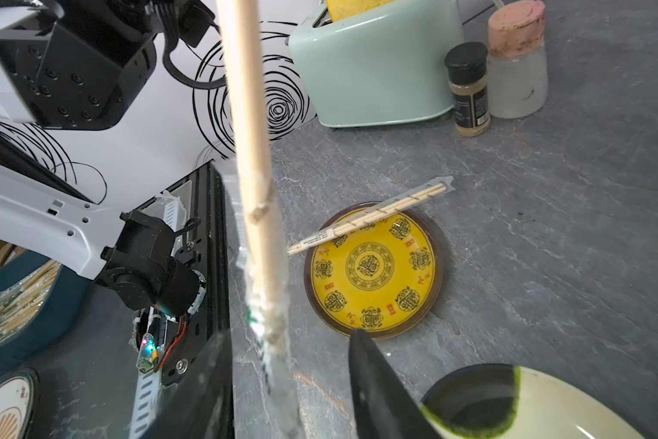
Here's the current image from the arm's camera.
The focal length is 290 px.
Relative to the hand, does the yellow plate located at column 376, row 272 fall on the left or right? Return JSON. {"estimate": "right"}
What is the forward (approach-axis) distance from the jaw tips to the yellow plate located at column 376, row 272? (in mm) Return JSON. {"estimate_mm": 182}
